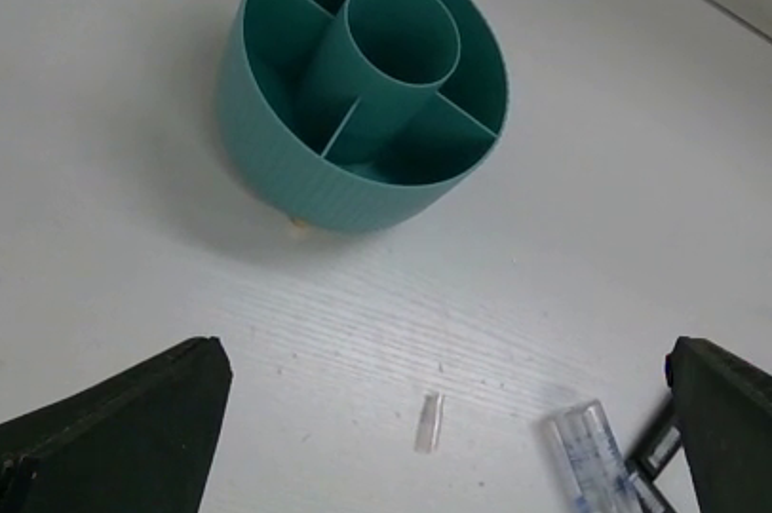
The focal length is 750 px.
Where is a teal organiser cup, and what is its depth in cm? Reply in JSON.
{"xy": [364, 90], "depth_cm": 36.2}
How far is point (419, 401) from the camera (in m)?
0.438
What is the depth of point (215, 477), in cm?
37.4
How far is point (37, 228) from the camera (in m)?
0.367
